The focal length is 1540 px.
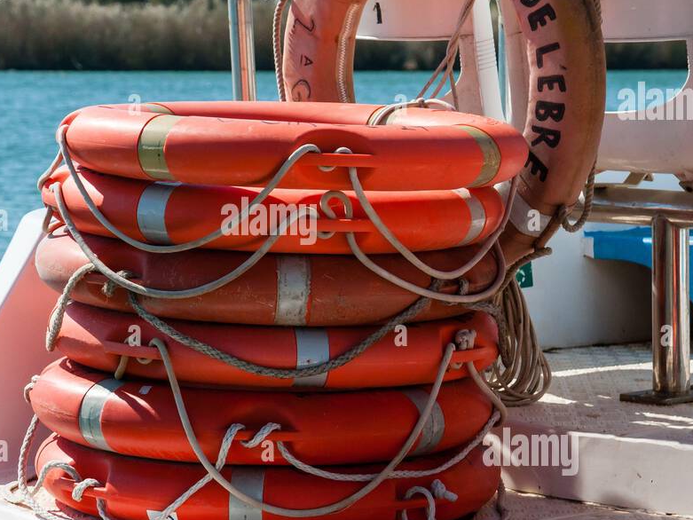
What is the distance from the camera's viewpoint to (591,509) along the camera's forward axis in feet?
10.5

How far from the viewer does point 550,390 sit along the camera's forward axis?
3.80 metres

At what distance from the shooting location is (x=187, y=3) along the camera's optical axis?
54897mm

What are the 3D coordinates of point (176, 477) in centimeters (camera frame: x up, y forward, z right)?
(-41, 288, -32)

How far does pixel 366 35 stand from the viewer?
433 cm

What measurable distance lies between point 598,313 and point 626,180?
1.92 feet

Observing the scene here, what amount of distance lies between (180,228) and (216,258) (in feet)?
0.29

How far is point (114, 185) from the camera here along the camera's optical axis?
2.90 m

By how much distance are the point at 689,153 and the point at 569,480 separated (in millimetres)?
797

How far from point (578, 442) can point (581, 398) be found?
1.44ft

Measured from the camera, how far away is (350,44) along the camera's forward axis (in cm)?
393

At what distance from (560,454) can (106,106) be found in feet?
3.93

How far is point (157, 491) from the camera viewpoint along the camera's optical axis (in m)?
2.88

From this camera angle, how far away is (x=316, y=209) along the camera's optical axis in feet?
9.15

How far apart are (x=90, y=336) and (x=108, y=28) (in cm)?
4416

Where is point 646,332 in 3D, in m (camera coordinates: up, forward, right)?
(-0.21, 4.62, 0.89)

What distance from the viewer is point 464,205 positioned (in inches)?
116

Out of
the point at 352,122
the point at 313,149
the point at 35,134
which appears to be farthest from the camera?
the point at 35,134

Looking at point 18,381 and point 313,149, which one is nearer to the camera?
point 313,149

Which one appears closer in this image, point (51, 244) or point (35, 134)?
point (51, 244)

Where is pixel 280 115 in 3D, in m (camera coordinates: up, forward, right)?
(0.31, 3.30, -0.14)

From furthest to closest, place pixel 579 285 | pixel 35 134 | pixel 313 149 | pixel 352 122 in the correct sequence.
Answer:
1. pixel 35 134
2. pixel 579 285
3. pixel 352 122
4. pixel 313 149
